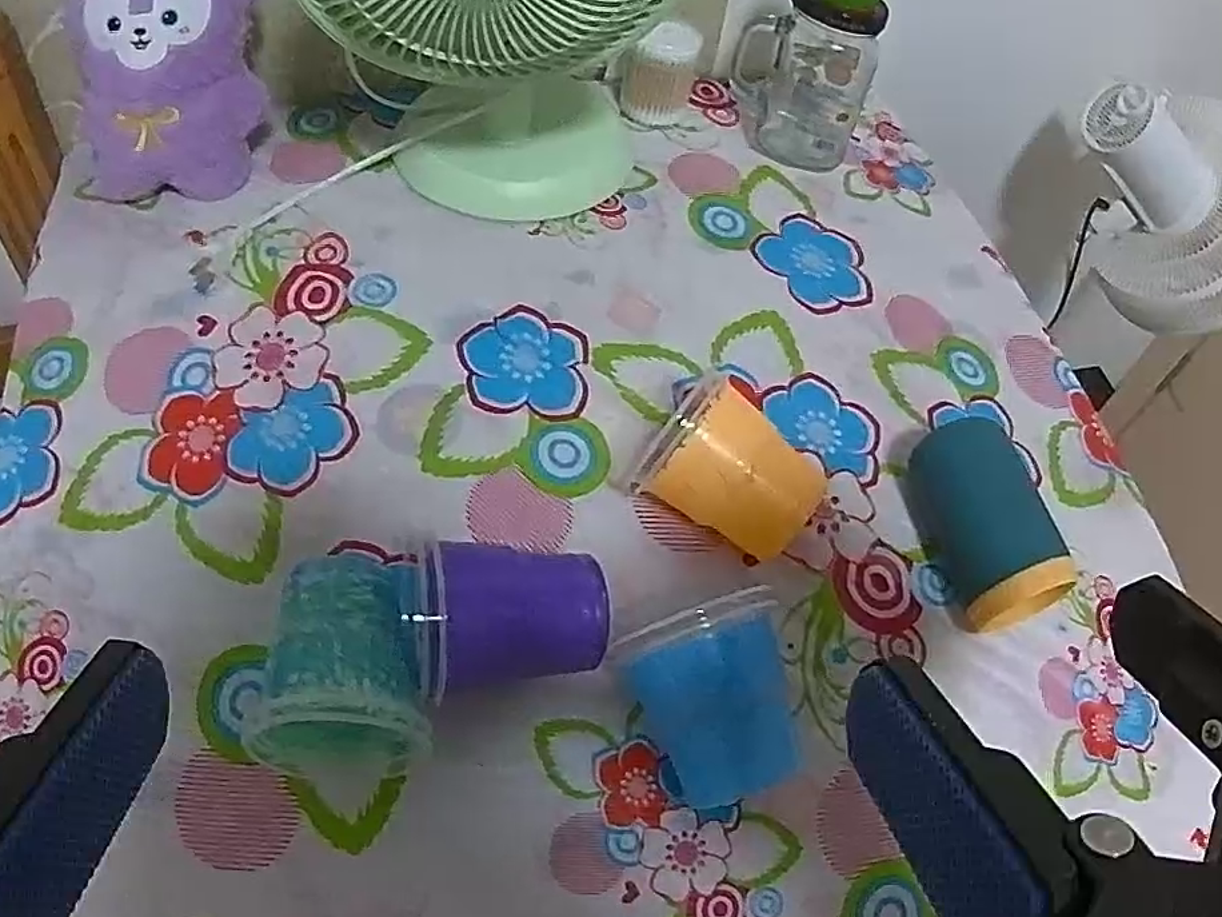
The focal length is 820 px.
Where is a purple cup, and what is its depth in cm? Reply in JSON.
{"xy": [496, 612], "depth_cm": 32.0}
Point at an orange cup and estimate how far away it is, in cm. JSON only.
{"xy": [719, 461], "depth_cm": 36.7}
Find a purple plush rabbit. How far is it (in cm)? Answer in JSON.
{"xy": [156, 20], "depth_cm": 45.2}
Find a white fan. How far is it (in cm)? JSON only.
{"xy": [1171, 142], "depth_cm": 57.4}
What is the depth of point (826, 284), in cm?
51.7
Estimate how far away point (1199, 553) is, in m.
1.093
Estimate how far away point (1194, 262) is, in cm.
60.8
